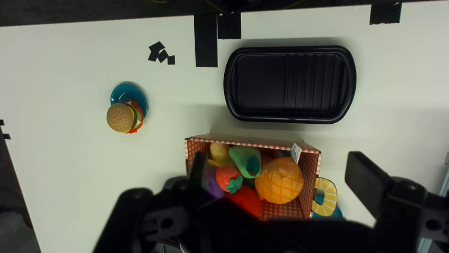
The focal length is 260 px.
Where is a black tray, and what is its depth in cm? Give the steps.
Pixel: (290, 84)
Edge pixels: (223, 84), (356, 84)
Size in pixels = 356 - 223 = 133 px
Real size ≈ 26.3 cm
Depth = focal length × real size / size in pixels = 260 × 26.3 / 133 = 51.4 cm
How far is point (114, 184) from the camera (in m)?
0.735
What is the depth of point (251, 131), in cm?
59.7
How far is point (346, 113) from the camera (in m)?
0.541
